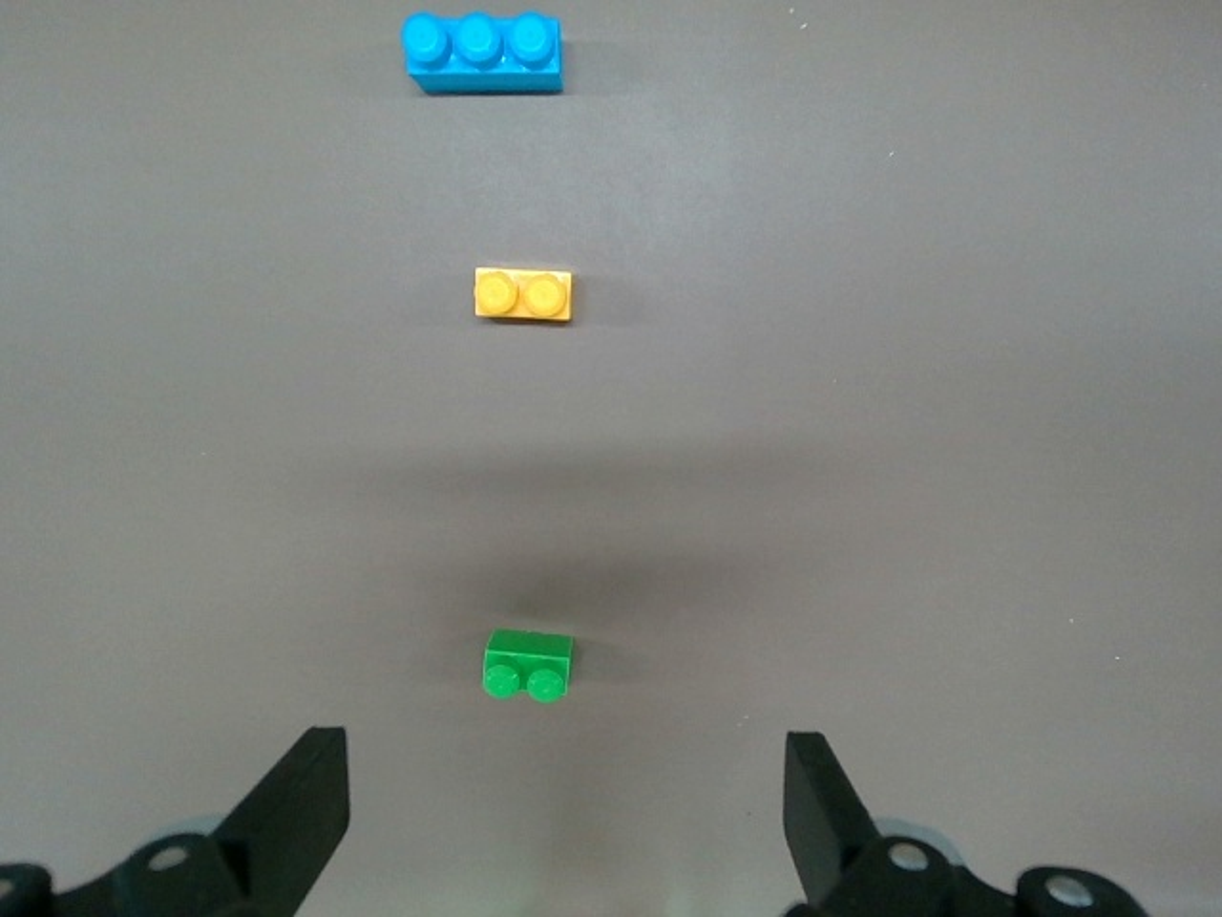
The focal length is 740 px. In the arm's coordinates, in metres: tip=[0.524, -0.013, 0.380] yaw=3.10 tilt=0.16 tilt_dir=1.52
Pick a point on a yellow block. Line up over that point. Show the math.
Yellow block: at (506, 291)
Where the gripper would land: (602, 420)
Gap right in the image ≈ -0.059 m
Gap up in the image ≈ 0.094 m
Image right, in the arm's axes = (cos(yaw), sin(yaw)) = (cos(3.10), sin(3.10)) = (-0.999, 0.042)
Image up, in the arm's axes = (-sin(yaw), cos(yaw)) = (-0.042, -0.999)
Move = gap right × image right + gap up × image up = -0.059 × (-0.999, 0.042) + 0.094 × (-0.042, -0.999) = (0.055, -0.096) m
New position = tip + move = (0.524, -0.013) + (0.055, -0.096) = (0.579, -0.109) m
Distance to move = √(0.055² + (-0.096)²) = 0.111 m
Lined up before the move (within 0.02 m)? 0.111 ≥ 0.02, so no
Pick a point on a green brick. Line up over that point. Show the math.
Green brick: at (524, 660)
Where the gripper would land: (602, 420)
Gap right in the image ≈ -0.061 m
Gap up in the image ≈ -0.168 m
Image right, in the arm's axes = (cos(yaw), sin(yaw)) = (cos(3.10), sin(3.10)) = (-0.999, 0.042)
Image up, in the arm's axes = (-sin(yaw), cos(yaw)) = (-0.042, -0.999)
Move = gap right × image right + gap up × image up = -0.061 × (-0.999, 0.042) + (-0.168) × (-0.042, -0.999) = (0.068, 0.165) m
New position = tip + move = (0.524, -0.013) + (0.068, 0.165) = (0.592, 0.152) m
Distance to move = √(0.068² + 0.165²) = 0.178 m
Lined up before the move (within 0.02 m)? 0.178 ≥ 0.02, so no
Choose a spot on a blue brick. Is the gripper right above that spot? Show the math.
Blue brick: at (478, 52)
Where the gripper would land: (602, 420)
Gap right in the image ≈ -0.068 m
Gap up in the image ≈ 0.233 m
Image right, in the arm's axes = (cos(yaw), sin(yaw)) = (cos(3.10), sin(3.10)) = (-0.999, 0.042)
Image up, in the arm's axes = (-sin(yaw), cos(yaw)) = (-0.042, -0.999)
Move = gap right × image right + gap up × image up = -0.068 × (-0.999, 0.042) + 0.233 × (-0.042, -0.999) = (0.058, -0.236) m
New position = tip + move = (0.524, -0.013) + (0.058, -0.236) = (0.582, -0.249) m
Distance to move = √(0.058² + (-0.236)²) = 0.243 m
Lined up (within 0.02 m)? 0.243 ≥ 0.02, so no
